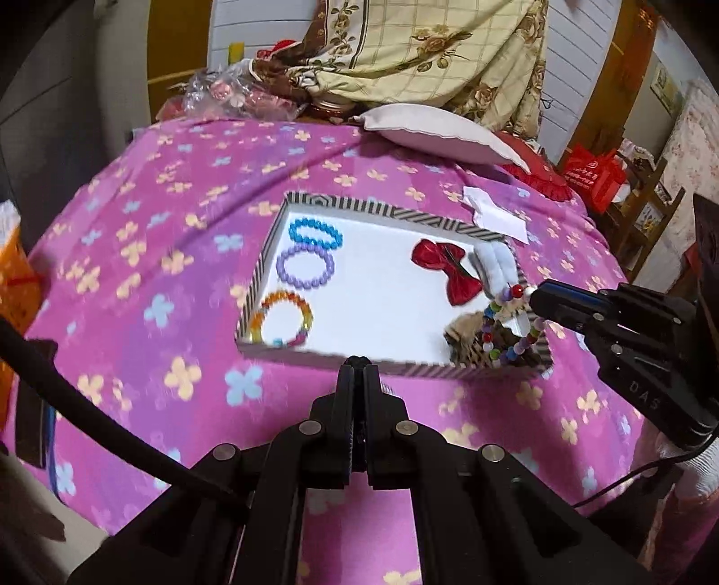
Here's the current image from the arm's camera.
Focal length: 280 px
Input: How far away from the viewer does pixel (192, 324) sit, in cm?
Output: It's roughly 24.8 centimeters from the lens.
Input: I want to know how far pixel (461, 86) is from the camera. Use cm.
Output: It's roughly 69.9 centimeters from the lens.
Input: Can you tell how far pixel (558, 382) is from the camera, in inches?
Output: Depth: 11.2 inches.
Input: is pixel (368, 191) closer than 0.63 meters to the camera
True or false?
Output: true
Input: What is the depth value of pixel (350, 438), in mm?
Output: 77 millimeters or so.
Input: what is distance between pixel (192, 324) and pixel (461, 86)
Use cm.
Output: That's roughly 104.1 centimeters.
